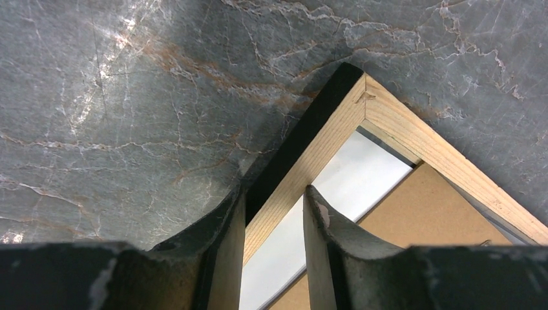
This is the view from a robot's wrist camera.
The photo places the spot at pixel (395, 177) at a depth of 7.0 inches.
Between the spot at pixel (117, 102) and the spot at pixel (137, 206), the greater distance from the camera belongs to the spot at pixel (137, 206).
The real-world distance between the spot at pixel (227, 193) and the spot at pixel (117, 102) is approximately 2.7 inches.
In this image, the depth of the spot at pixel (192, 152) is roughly 5.3 inches.
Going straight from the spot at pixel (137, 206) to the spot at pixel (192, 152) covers 1.6 inches.
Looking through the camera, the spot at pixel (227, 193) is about 6.0 inches away.
